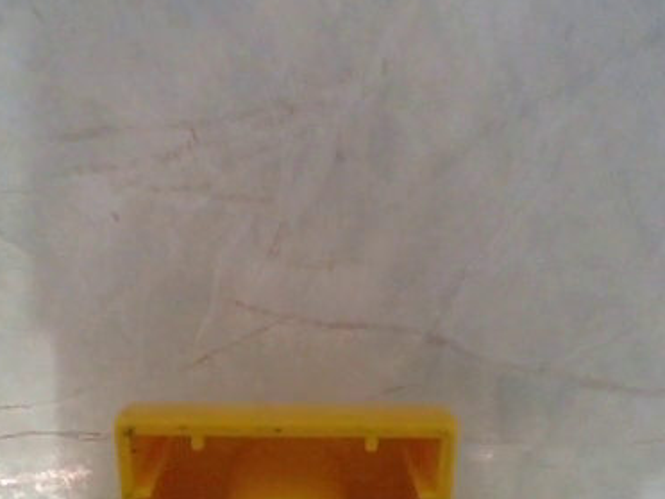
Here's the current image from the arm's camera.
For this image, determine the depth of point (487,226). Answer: It's 97 millimetres away.
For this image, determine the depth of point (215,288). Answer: It's 96 millimetres away.
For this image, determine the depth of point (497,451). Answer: It's 102 millimetres away.
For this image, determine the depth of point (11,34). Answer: It's 89 millimetres away.
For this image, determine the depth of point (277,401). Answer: It's 99 millimetres away.
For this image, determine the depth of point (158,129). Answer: It's 92 millimetres away.
